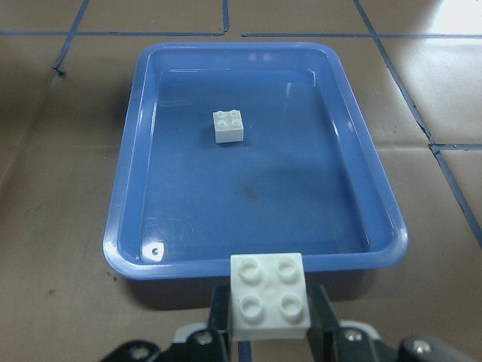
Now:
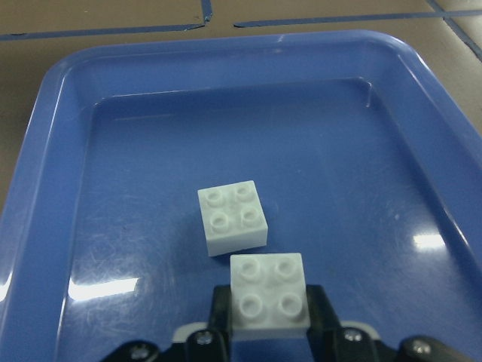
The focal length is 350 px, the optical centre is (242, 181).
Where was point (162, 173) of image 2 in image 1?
[195, 108]
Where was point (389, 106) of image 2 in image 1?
[321, 86]
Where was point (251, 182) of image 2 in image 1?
[239, 111]
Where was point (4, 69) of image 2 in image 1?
[109, 51]
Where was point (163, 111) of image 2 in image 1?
[197, 80]
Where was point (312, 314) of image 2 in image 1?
on the gripper
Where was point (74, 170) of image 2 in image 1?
[152, 103]
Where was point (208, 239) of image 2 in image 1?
[216, 131]
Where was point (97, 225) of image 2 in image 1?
[164, 127]
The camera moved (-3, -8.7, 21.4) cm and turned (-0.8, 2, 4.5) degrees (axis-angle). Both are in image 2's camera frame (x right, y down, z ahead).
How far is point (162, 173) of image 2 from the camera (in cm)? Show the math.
In image 1: (195, 108)
Lens distortion: small
Without the rotation = (195, 108) rotated by (0.8, -2, -4.5) degrees = (177, 107)
Disparity in y = 107 - 173 = -66 px
Pixels from centre = 107 - 181 = -74 px
Depth = (focal length * move down - pixels from centre * move ahead) / disparity = (350 * (-8.7) - (-74) * 21.4) / (-66) = (-3045 - (-1583.6)) / (-66) = -1461.4 / (-66) = 22.1 cm
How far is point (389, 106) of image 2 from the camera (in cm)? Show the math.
In image 1: (321, 86)
Lens distortion: small
Without the rotation = (321, 86) rotated by (0.8, -2, -4.5) degrees = (301, 76)
Disparity in x = 301 - 389 = -88 px
Pixels from centre = 301 - 242 = 59 px
Depth = (focal length * move right - pixels from centre * move ahead) / disparity = (350 * (-3) - 59 * 21.4) / (-88) = (-1050 - 1262.6) / (-88) = -2312.6 / (-88) = 26.3 cm
